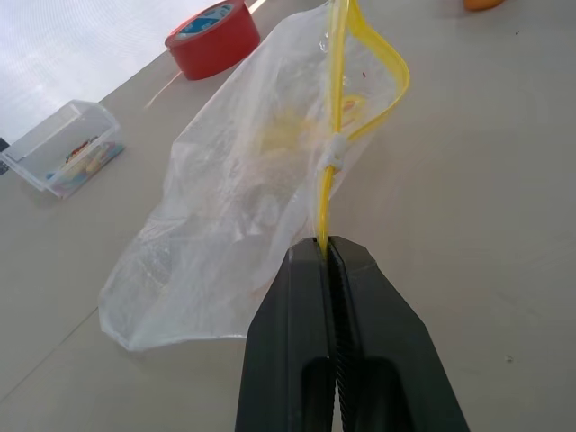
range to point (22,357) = 0.22 meters
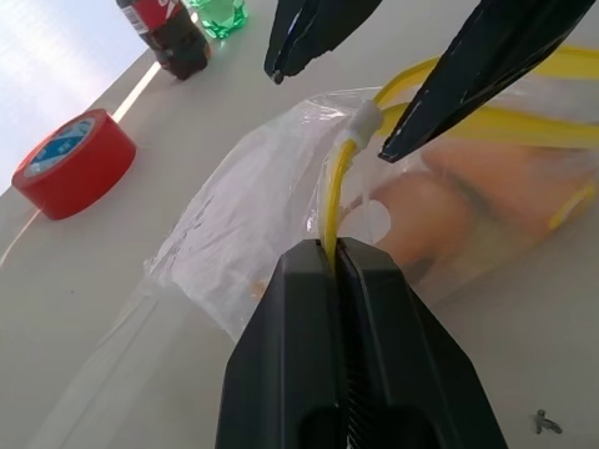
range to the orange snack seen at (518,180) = 0.20 meters
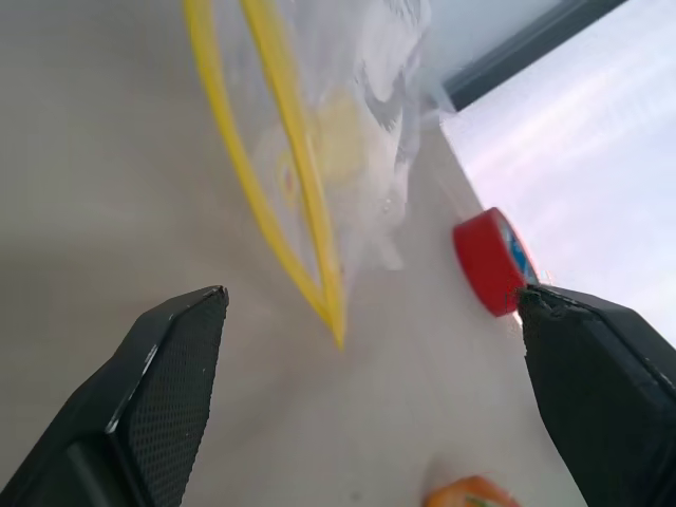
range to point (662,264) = 0.68 meters
